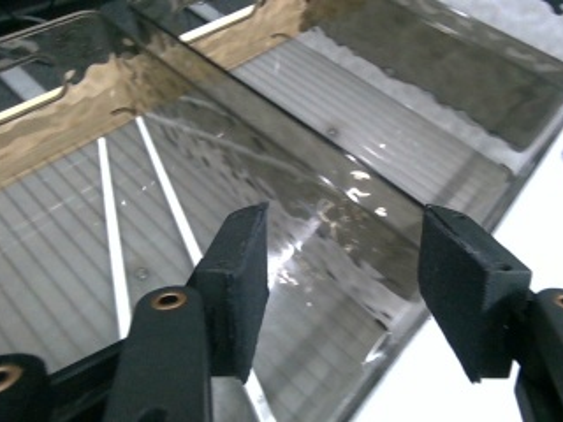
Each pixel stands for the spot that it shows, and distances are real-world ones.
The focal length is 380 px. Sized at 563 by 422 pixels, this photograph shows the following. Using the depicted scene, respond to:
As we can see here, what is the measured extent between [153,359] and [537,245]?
0.279m

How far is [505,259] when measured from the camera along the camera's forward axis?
0.070 m

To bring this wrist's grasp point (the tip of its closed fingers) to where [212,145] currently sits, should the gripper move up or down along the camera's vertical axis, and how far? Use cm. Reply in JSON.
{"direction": "up", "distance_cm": 4.9}

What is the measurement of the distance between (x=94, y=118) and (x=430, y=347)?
27.5 cm

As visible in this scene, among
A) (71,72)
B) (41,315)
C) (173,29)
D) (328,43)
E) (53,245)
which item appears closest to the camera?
(41,315)

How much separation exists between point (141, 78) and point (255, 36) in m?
0.137

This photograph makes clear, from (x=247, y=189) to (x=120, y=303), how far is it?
9.7cm

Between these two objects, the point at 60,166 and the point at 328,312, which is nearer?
the point at 328,312

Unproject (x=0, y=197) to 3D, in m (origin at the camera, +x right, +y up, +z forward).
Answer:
(-0.174, 0.008, 0.251)

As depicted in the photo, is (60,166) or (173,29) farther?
(173,29)

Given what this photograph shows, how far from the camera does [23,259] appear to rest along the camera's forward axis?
22.9cm

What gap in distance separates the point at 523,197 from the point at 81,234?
0.308m

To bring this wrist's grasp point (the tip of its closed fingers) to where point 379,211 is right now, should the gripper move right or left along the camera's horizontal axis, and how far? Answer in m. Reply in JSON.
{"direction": "right", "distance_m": 0.025}

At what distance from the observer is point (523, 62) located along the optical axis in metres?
0.255

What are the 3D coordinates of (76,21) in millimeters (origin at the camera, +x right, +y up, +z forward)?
(-123, 114, 240)

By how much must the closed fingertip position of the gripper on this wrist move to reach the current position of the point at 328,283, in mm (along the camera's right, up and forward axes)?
(10, -36, 115)

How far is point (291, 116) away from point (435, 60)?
15.6 cm

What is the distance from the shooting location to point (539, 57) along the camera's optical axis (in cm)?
25.2

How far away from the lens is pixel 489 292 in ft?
0.221

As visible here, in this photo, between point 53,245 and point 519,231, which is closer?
point 53,245

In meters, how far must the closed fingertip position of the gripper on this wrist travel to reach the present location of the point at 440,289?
0.034

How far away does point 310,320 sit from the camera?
0.705 ft

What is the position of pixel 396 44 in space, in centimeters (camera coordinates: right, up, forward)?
(9.4, 13.6, 30.4)

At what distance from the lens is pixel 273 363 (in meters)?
0.202

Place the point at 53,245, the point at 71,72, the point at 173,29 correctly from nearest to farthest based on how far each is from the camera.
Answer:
the point at 53,245 → the point at 71,72 → the point at 173,29

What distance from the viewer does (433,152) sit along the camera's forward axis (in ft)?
0.972

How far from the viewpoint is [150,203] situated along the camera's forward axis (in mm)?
254
